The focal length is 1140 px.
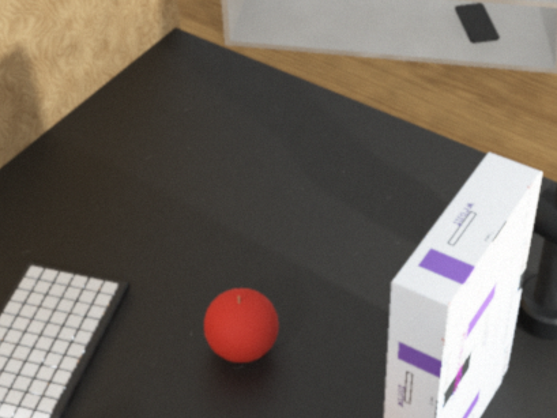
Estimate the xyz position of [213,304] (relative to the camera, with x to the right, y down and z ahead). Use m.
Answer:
(-0.071, 0.104, 1.243)

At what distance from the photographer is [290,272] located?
4.453 ft

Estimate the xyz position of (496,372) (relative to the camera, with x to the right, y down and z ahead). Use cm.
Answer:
(22.8, 17.1, 119.0)

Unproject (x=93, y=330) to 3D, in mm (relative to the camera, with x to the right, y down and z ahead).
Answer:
(-208, 136, 1283)

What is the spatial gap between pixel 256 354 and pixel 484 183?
347mm

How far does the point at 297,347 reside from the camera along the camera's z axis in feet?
4.19

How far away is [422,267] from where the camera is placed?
37.41 inches

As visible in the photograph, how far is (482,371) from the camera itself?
112.8 cm

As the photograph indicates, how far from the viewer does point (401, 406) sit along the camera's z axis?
1.05 m

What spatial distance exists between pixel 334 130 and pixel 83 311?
44.0 centimetres

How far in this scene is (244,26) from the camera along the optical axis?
2.91 meters

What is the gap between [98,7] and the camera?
154.9cm

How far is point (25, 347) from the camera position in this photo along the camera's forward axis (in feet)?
4.16

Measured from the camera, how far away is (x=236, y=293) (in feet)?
4.07
